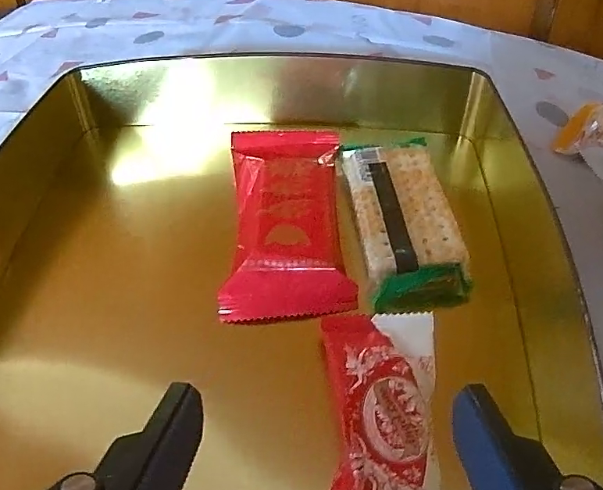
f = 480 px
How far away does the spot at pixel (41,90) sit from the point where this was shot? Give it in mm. 368
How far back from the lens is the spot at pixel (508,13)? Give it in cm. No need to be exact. 46
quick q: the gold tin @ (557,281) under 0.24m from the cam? Yes
